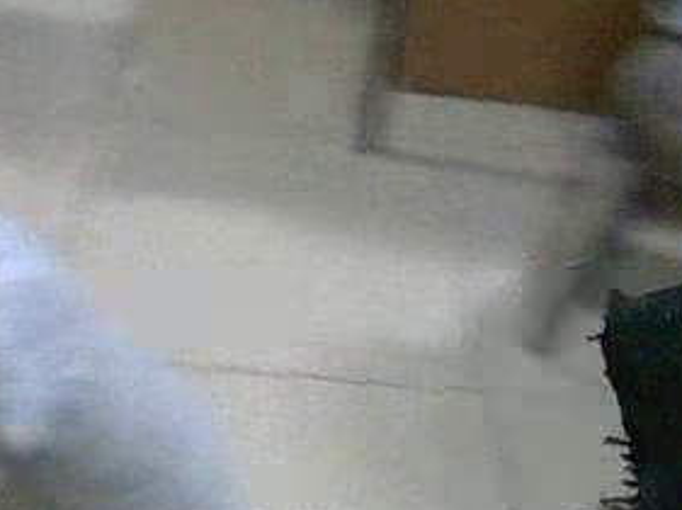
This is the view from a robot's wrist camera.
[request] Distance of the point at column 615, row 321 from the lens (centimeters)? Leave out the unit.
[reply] 10.4
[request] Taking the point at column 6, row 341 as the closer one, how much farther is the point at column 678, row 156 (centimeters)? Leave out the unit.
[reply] 29.3
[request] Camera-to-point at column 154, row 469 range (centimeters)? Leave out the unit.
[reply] 81.6
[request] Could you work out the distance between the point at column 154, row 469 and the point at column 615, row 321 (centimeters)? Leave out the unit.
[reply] 75.6
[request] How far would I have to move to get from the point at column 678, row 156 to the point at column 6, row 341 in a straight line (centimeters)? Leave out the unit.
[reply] 67.0
